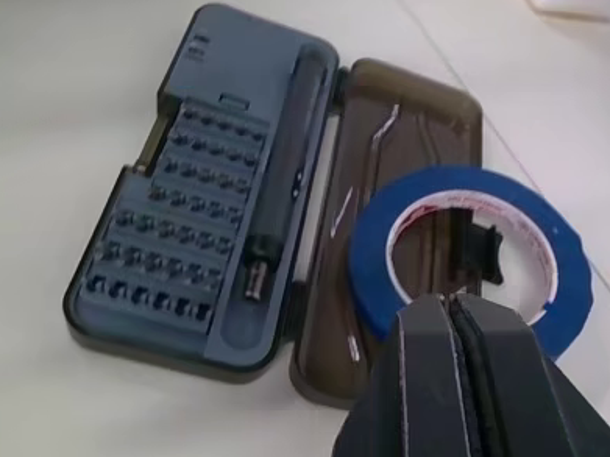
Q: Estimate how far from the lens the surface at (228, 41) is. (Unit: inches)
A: Roughly 12.9 in
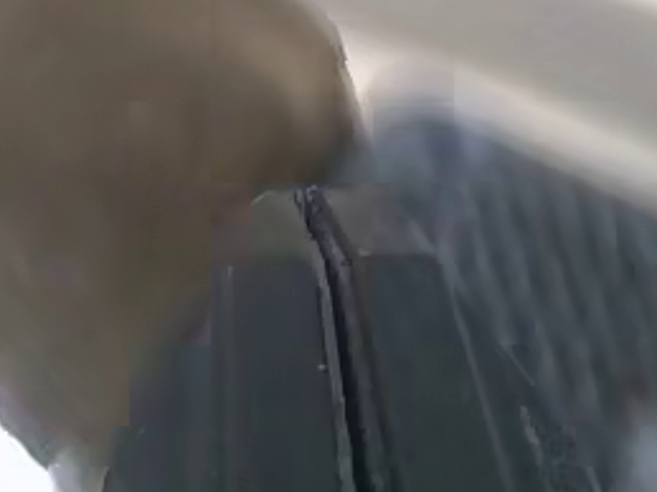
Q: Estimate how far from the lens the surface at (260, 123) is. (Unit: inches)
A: Roughly 8.7 in
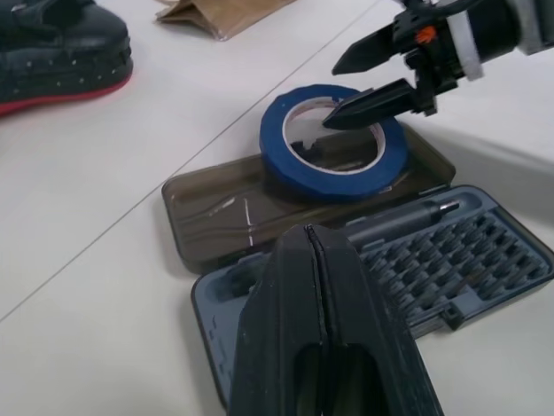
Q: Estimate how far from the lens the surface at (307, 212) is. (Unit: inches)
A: Roughly 9.3 in
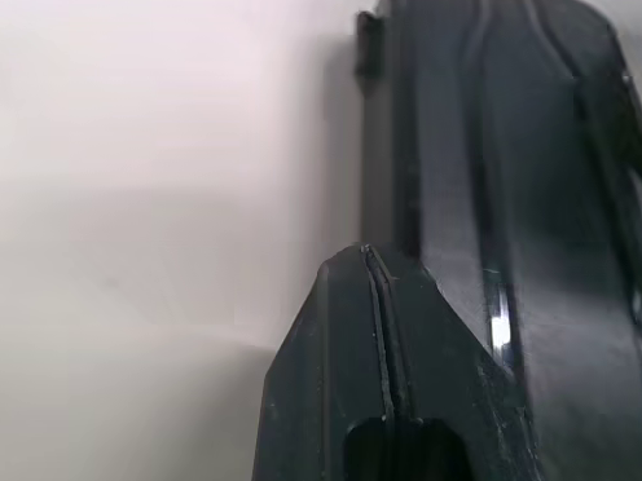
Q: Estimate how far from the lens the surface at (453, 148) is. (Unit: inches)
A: Roughly 4.7 in
